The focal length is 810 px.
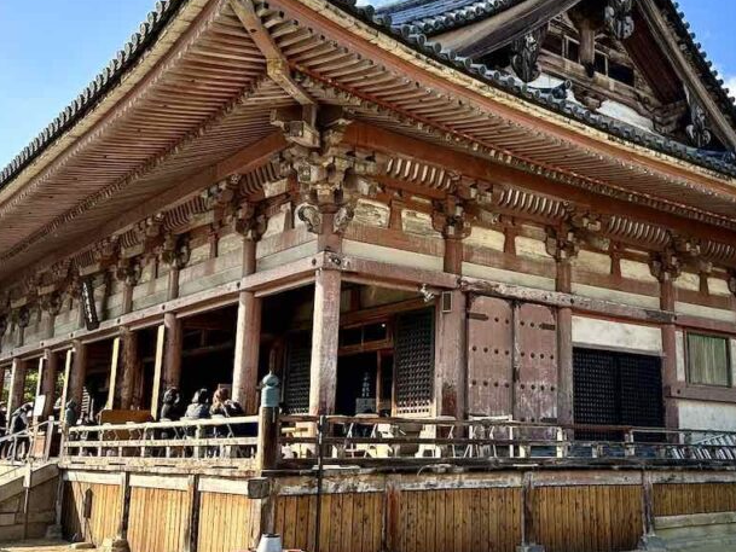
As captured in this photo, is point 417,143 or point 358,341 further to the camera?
point 358,341

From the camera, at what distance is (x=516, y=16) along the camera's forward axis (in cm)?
1449

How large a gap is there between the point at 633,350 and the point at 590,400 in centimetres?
150

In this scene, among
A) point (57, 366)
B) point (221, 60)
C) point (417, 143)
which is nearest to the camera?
point (221, 60)

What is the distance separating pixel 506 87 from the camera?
1035cm

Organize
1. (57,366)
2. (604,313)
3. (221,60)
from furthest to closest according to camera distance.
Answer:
(57,366) > (604,313) > (221,60)

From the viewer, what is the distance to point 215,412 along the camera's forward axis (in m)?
13.3

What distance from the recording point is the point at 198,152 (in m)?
13.1

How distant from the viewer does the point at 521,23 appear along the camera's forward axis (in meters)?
14.6

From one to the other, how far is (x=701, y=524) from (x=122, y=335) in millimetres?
12196

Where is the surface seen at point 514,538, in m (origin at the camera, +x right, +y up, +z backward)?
(2.04, -3.64, -11.25)

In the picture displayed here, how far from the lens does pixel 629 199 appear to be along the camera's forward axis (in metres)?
14.4

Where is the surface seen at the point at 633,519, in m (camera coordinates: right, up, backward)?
(4.27, -3.92, -12.81)

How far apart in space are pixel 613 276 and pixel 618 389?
7.04 ft

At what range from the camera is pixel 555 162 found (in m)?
12.5

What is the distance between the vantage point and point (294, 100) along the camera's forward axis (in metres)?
10.8

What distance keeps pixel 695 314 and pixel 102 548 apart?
11860mm

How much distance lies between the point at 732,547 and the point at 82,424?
12.2 metres

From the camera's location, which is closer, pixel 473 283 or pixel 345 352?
pixel 473 283

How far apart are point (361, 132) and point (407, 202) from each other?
1629 mm

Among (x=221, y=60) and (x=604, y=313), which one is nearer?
(x=221, y=60)

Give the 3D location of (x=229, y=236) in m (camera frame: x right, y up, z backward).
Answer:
(-2.39, 0.70, -14.50)

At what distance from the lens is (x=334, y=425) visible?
13437mm
